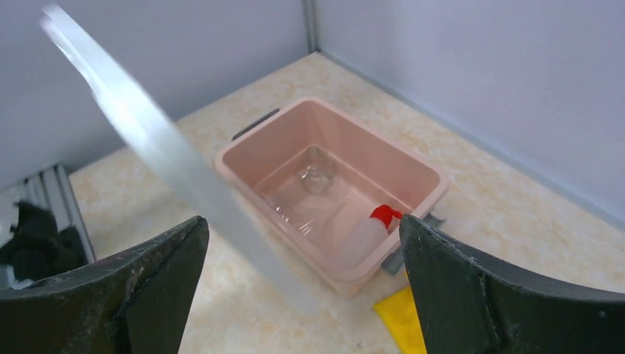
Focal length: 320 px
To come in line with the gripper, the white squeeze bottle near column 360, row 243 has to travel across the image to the left.
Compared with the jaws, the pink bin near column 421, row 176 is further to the right in the image.
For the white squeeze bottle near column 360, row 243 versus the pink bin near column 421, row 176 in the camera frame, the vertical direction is down.
